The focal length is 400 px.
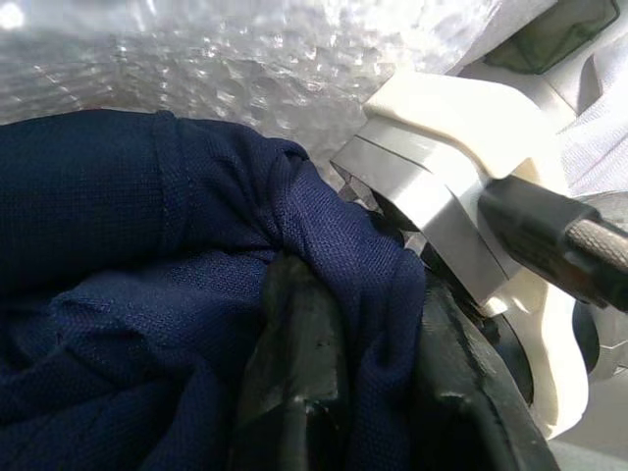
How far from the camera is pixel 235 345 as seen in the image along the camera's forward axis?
8.0 cm

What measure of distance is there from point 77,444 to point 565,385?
0.105 metres

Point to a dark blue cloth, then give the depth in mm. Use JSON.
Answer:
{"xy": [147, 293], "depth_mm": 78}

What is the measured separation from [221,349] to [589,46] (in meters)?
0.377

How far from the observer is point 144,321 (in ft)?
0.240

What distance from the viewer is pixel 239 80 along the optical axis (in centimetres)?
9.8

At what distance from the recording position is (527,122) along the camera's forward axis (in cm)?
7.1

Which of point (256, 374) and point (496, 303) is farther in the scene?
point (496, 303)

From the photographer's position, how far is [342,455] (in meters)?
0.057

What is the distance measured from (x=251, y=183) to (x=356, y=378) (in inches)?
1.83

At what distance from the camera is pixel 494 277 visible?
0.081 m

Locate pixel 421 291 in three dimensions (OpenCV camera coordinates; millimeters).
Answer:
(18, 10, 66)

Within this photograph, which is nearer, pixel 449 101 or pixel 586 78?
pixel 449 101

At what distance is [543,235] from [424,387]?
0.033 m

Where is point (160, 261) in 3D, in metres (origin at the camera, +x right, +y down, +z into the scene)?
(-0.034, 0.006, 0.087)

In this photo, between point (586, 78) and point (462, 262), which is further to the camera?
point (586, 78)

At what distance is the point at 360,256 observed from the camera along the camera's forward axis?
0.232 ft

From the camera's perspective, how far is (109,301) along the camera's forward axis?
0.246 feet
